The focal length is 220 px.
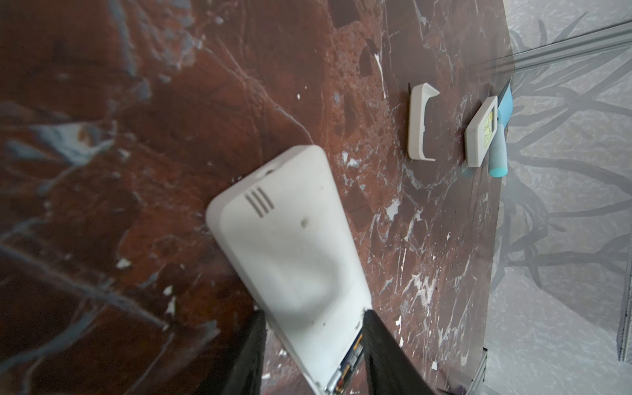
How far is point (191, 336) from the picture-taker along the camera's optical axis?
80 mm

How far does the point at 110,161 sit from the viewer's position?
0.06 metres

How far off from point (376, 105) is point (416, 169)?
0.08m

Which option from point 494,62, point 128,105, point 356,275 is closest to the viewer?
point 128,105

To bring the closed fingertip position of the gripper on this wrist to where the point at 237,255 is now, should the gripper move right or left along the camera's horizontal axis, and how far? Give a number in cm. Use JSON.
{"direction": "left", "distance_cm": 2.5}

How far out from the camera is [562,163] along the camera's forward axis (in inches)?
20.83

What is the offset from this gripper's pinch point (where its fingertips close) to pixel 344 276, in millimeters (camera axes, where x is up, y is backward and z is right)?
(15, -13, 15)

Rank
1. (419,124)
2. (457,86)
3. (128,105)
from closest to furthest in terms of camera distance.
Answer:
(128,105), (419,124), (457,86)

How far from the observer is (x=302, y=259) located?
0.290 feet

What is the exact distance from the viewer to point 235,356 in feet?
0.22

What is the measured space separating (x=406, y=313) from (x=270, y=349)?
0.513ft

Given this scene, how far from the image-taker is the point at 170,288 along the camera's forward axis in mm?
74

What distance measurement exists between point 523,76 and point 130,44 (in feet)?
2.76

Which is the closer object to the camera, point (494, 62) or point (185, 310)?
point (185, 310)

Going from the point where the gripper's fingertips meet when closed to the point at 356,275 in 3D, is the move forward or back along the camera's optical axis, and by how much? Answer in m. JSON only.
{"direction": "forward", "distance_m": 0.022}

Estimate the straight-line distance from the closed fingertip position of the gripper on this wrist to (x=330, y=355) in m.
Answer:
0.03

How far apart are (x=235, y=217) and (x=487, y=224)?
1.823 feet

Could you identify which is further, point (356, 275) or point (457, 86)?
point (457, 86)

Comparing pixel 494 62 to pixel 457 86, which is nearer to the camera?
pixel 457 86

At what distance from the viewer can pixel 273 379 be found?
4.20 inches

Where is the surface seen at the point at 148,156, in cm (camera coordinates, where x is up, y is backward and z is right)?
(1.1, -6.7, -5.0)

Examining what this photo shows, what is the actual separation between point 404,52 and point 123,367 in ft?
0.73

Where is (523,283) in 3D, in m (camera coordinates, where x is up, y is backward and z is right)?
(-0.205, -0.561, 0.529)

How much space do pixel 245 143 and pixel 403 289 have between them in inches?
7.33

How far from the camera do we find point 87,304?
0.198 ft

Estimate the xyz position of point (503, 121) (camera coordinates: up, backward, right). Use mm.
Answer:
(136, -425, 362)

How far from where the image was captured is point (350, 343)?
0.391 feet
